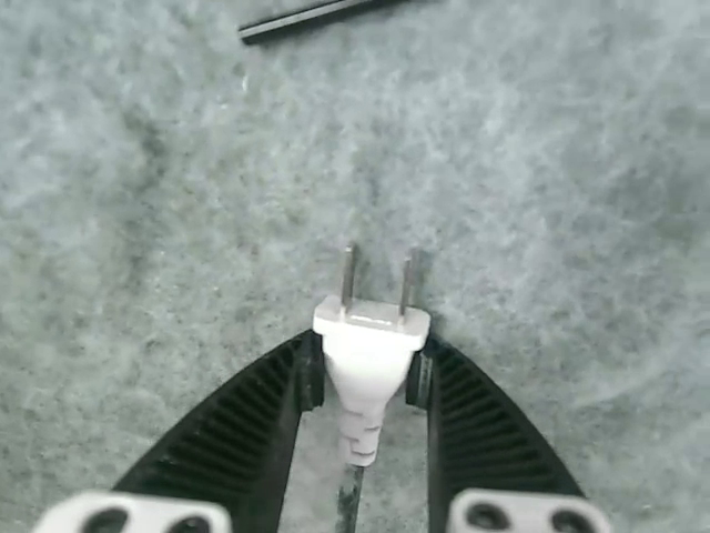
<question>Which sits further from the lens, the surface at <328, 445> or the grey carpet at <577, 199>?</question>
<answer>the surface at <328, 445></answer>
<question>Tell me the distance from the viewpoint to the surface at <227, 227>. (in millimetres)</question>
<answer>roughly 113 mm</answer>
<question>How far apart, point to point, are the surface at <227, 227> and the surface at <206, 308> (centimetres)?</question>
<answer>roughly 2 cm</answer>
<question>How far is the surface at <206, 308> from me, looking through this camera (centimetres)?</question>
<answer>roughly 12 cm</answer>
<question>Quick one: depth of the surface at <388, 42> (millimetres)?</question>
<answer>roughly 94 mm</answer>
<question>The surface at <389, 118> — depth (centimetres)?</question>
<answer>roughly 10 cm</answer>
